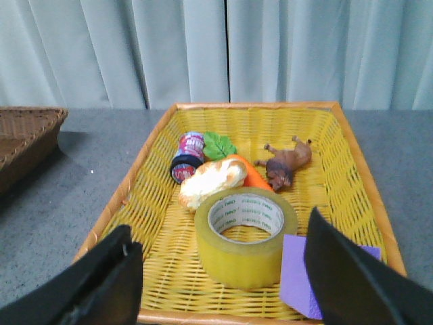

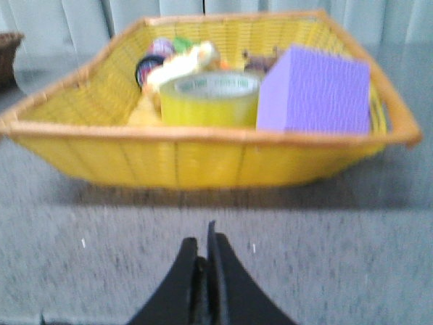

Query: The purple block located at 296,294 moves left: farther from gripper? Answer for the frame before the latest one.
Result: no
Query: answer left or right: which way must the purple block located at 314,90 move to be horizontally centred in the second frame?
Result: left
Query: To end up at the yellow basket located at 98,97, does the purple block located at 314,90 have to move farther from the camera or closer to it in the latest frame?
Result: farther
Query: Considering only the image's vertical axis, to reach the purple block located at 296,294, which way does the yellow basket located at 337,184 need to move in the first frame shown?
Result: down
